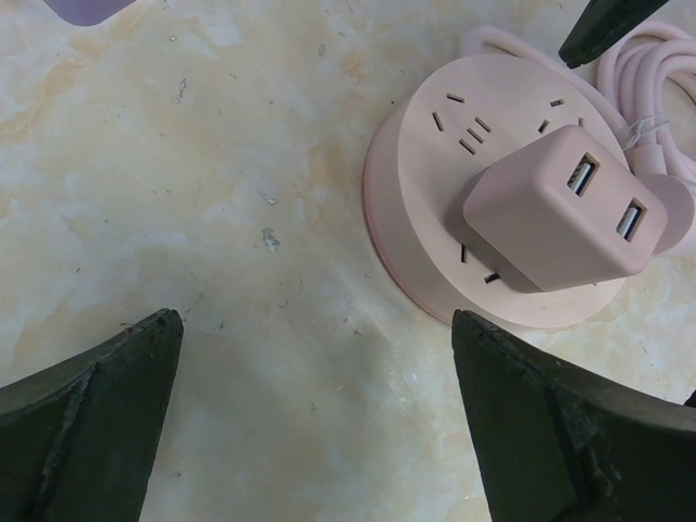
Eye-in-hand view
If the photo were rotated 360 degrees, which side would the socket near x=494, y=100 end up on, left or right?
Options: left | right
right
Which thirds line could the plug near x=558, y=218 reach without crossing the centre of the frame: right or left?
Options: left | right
right
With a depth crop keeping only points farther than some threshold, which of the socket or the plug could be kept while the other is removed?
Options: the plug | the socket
the socket
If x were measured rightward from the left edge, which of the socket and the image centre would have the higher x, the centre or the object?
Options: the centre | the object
the object
